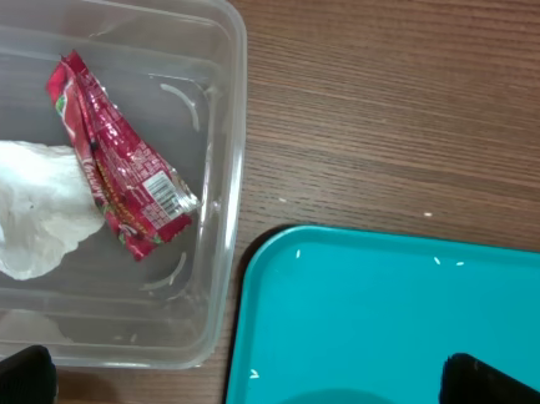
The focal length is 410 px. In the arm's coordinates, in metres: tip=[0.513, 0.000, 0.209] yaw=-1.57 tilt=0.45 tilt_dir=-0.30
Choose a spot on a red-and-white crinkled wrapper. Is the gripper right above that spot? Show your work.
Red-and-white crinkled wrapper: at (146, 201)
Spot straight below the gripper: (215, 287)
Offset right in the picture ≈ -0.043 m
Offset up in the picture ≈ 0.045 m
Picture right, in the arm's axes = (cos(yaw), sin(yaw)) = (cos(-1.57), sin(-1.57)) = (0.001, -1.000)
Picture up, in the arm's axes = (-sin(yaw), cos(yaw)) = (1.000, 0.001)
Move = offset right × picture right + offset up × picture up = -0.043 × (0.001, -1.000) + 0.045 × (1.000, 0.001) = (0.045, 0.043) m
Goal = tip + move = (0.513, 0.000) + (0.045, 0.043) = (0.558, 0.043) m
Length of the move = √(0.045² + 0.043²) = 0.062 m
Lined up (within 0.02 m)? 0.062 ≥ 0.02, so no
